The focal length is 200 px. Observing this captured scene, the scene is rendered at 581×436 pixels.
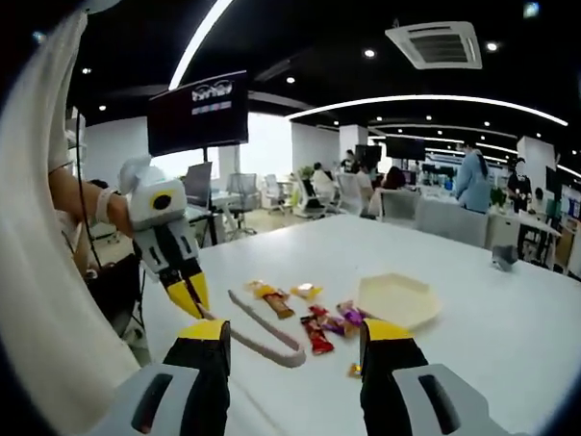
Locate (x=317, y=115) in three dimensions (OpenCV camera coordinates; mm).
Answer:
(814, -3156, 5625)

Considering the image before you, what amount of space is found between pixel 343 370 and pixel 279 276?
33.8cm

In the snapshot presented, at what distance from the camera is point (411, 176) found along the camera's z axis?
252.2 centimetres

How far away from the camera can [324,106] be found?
4.565 m

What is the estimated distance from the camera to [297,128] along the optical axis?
5.720m

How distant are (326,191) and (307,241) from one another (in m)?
2.862

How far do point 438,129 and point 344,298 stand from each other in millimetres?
6794

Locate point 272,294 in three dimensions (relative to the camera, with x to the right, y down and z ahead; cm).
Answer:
(-4.2, 18.0, 45.2)

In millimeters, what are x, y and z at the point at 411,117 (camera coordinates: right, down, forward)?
(3294, -2820, 4414)

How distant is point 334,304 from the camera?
429 mm

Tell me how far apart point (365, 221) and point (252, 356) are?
3.258 ft

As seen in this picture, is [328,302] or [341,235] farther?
[341,235]

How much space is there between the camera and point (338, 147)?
6.738 meters

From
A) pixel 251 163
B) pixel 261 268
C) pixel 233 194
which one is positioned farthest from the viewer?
pixel 251 163

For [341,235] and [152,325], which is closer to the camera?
[152,325]

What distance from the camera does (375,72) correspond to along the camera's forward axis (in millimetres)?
2692

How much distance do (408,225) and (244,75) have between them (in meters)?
1.753

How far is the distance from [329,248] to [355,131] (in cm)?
601.6

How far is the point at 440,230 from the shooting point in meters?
0.923

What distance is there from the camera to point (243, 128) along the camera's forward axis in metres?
0.802

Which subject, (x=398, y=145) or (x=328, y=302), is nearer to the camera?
(x=328, y=302)

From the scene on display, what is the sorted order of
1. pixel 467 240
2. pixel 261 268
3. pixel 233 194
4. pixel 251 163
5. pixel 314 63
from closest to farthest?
1. pixel 261 268
2. pixel 467 240
3. pixel 233 194
4. pixel 314 63
5. pixel 251 163

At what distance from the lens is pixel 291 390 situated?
219 millimetres
